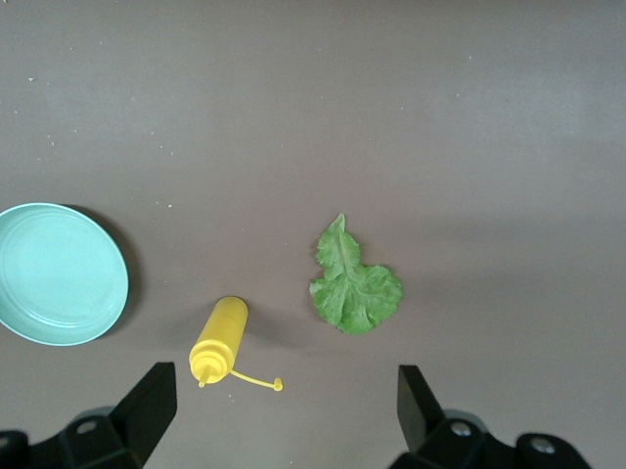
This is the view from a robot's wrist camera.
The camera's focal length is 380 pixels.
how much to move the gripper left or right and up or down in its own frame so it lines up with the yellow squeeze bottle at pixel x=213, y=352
89 mm to the left, 81 mm down

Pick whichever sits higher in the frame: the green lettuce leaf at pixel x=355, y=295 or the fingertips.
the green lettuce leaf at pixel x=355, y=295

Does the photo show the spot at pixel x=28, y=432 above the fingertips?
no

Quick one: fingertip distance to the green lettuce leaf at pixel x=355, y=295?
369 mm

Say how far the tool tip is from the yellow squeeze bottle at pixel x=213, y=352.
239 mm

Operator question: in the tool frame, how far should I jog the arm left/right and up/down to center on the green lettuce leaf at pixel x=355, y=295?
70 mm to the right, 65 mm down

